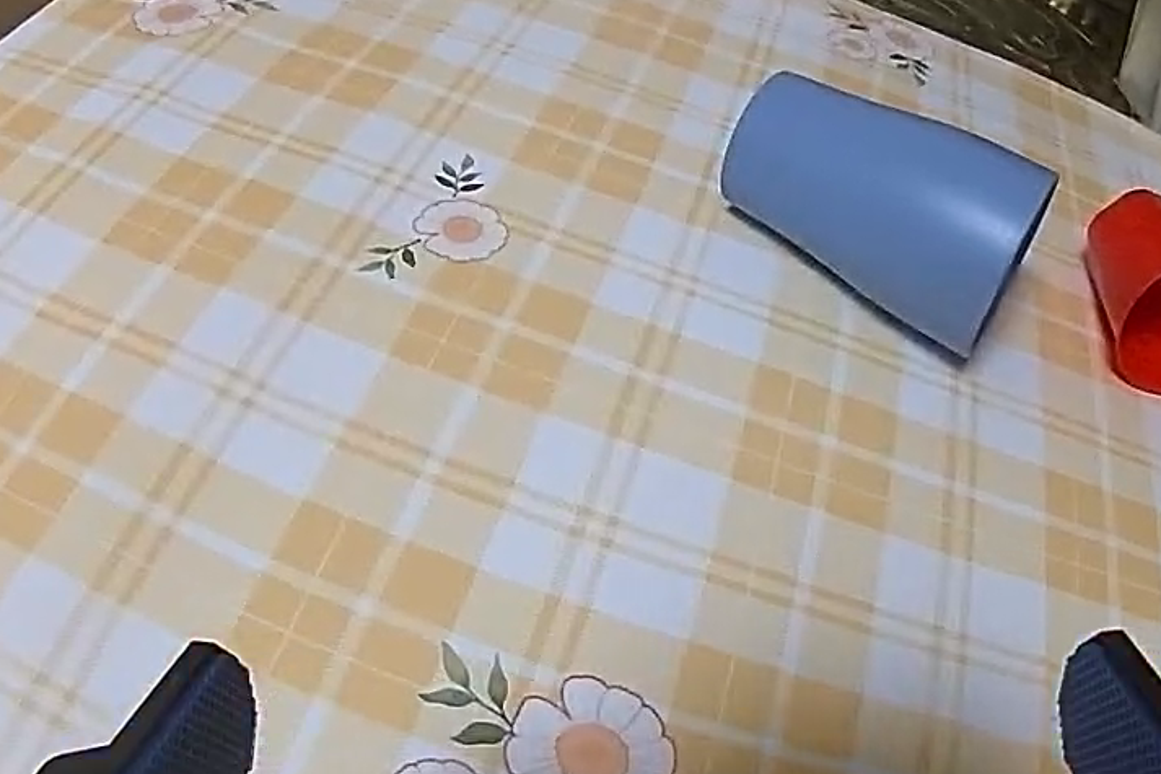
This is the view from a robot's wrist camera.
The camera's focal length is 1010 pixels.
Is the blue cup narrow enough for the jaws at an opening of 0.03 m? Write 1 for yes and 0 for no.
0
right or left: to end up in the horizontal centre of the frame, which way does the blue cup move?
Left.
